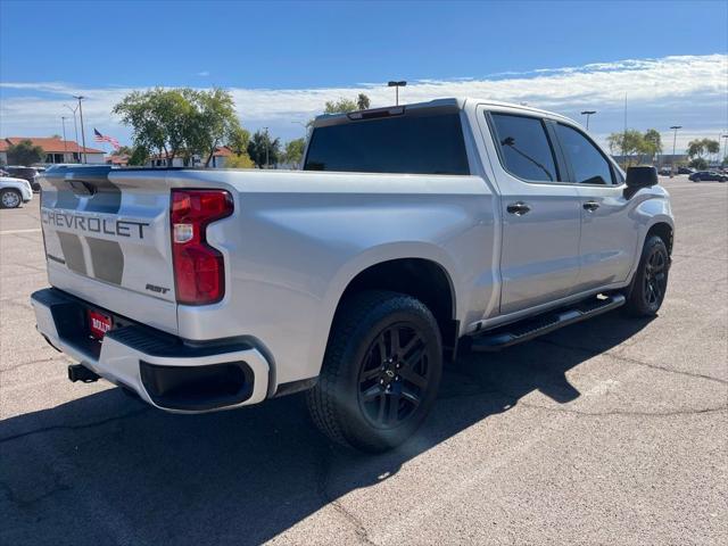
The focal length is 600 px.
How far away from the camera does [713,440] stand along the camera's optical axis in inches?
138

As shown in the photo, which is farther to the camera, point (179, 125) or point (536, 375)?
point (179, 125)

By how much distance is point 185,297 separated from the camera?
2.53 meters

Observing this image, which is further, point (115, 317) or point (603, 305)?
point (603, 305)

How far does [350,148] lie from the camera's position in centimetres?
460

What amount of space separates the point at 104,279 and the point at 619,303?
163 inches

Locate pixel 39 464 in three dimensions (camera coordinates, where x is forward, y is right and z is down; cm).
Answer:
(325, -175, 103)

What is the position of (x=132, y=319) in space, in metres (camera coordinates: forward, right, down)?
(2.88, -1.11, 0.22)

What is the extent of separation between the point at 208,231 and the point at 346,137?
7.84 ft

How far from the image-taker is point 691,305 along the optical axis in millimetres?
6715

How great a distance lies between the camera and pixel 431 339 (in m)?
3.48

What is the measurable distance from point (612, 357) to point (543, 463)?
2074 mm

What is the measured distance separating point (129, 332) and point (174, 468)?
89 cm

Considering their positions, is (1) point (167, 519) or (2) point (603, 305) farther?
(2) point (603, 305)

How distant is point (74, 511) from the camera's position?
2.82 meters

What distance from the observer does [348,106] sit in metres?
73.1

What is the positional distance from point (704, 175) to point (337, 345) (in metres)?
79.5

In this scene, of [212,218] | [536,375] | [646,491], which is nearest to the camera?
[212,218]

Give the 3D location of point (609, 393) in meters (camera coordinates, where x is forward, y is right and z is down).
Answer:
(4.21, 1.72, 0.84)

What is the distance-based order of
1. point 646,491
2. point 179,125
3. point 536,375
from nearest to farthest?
point 646,491 → point 536,375 → point 179,125

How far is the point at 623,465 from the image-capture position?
10.6 feet

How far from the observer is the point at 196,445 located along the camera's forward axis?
3482 mm

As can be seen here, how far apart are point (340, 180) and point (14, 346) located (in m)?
3.86
